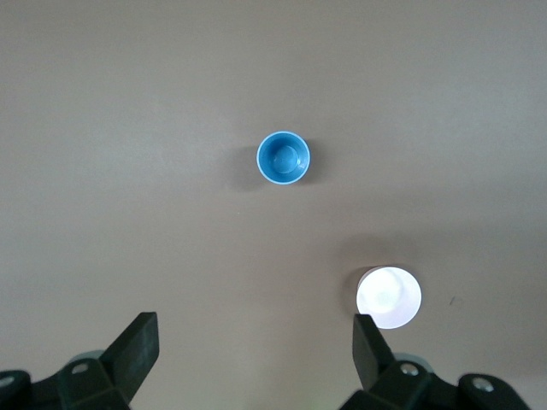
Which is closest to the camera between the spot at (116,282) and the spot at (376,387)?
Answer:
Closer: the spot at (376,387)
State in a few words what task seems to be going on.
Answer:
picking up or moving cups
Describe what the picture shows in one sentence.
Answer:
Two black gripper fingers reach in from the bottom of the view over a plain grey surface holding a blue cup and a white cup, the white one next to the right finger.
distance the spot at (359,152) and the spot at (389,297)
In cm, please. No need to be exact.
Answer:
~29 centimetres
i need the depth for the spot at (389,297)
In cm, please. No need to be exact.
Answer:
The depth is 64 centimetres.
